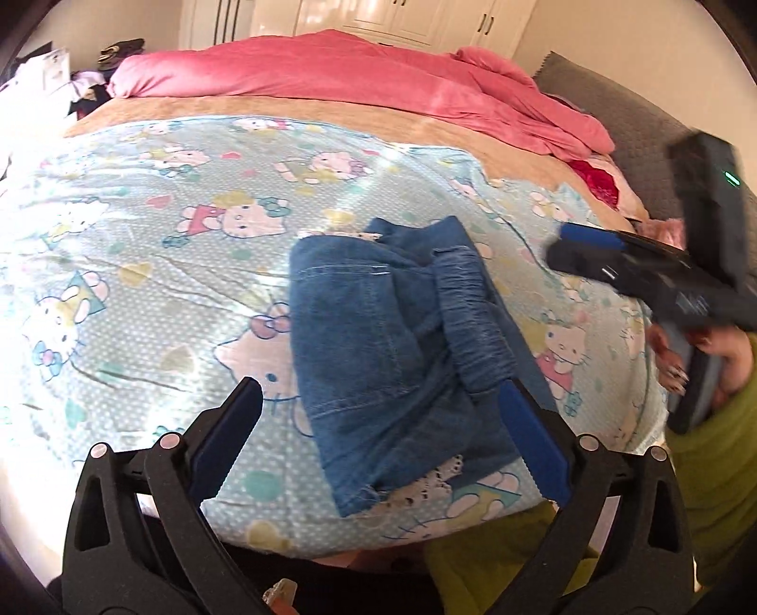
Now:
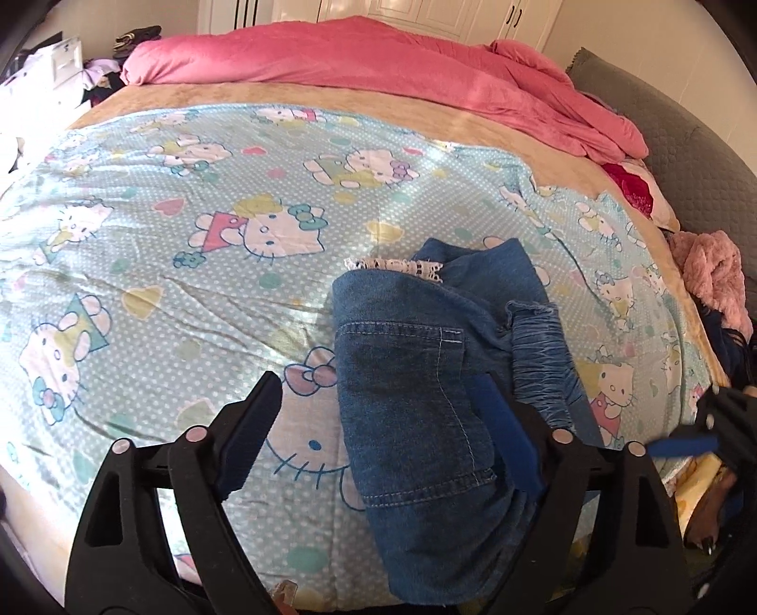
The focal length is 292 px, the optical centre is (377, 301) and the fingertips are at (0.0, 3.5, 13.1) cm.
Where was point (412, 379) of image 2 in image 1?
[347, 308]
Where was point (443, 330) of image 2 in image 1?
[372, 266]
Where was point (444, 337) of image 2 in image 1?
[373, 271]
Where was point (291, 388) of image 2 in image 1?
[255, 333]
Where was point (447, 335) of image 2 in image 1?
[376, 269]
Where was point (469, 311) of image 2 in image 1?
[396, 260]
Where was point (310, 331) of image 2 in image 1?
[273, 291]
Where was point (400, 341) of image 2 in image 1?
[336, 277]
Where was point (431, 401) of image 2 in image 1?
[363, 324]
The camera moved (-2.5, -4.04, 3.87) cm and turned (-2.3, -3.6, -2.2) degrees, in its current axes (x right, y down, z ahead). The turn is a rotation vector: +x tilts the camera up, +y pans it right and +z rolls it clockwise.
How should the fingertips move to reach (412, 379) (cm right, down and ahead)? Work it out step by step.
Same point in image 1: (347, 308)
Lens distortion: small
Without the rotation = (347, 308) rotated by (2.3, 3.6, 2.2) degrees = (365, 295)
Parallax in y = 295 − 379 = -84 px
Pixels from centre = 295 − 301 = -6 px
Depth = (focal length × move down − pixels from centre × move ahead) / parallax = (292 × (-4.04) − (-6) × 3.87) / (-84) = (-1179.68 − (-23.22)) / (-84) = -1156.46 / (-84) = 13.8 cm
Right of the camera = (x − centre x) × depth / focal length = (412 − 377) × 13.8 / 292 = 1.7 cm
Down from the camera = (y − centre y) × depth / focal length = (379 − 301) × 13.8 / 292 = 3.7 cm
Offset = (right, down, depth) − fingertips = (1.7, 3.7, 13.8) − (0.0, 3.5, 13.1) = (1.7, 0.2, 0.7) cm
Is that point where the fingertips would close? maybe
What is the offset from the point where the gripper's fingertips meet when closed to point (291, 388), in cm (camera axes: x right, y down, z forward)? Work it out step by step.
Same point in image 1: (255, 333)
Lens distortion: small
Without the rotation = (255, 333) rotated by (2.3, 3.6, 2.2) degrees = (276, 316)
Parallax in y = 316 − 388 = -72 px
Pixels from centre = 316 − 301 = 15 px
Depth = (focal length × move down − pixels from centre × move ahead) / parallax = (292 × (-4.04) − 15 × 3.87) / (-72) = (-1179.68 − 58.05) / (-72) = -1237.73 / (-72) = 17.2 cm
Right of the camera ≈ -5.4 cm
Down from the camera ≈ 5.4 cm
Offset = (right, down, depth) − fingertips = (-5.4, 5.4, 17.2) − (0.0, 3.5, 13.1) = (-5.4, 1.9, 4.1) cm
Is that point where the fingertips would close? no
